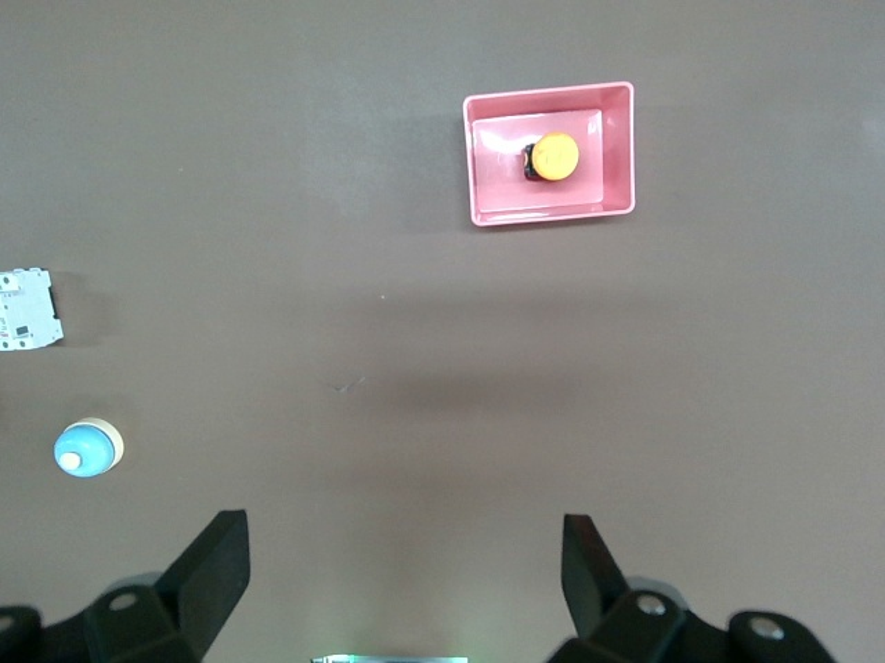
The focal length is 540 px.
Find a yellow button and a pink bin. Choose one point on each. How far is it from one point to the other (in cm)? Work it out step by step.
Yellow button: at (555, 152), depth ≈ 44.9 cm
Pink bin: at (508, 120), depth ≈ 51.8 cm
Difference in the image plane ≈ 6.3 cm
Depth difference = 51.8 - 44.9 = 6.9 cm
Total distance = √(difference in the image plane² + depth difference²) = √(6.3² + 6.9²) = 9.3 cm
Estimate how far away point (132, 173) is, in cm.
53.6
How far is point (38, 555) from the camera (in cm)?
64.4
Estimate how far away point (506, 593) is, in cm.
64.7
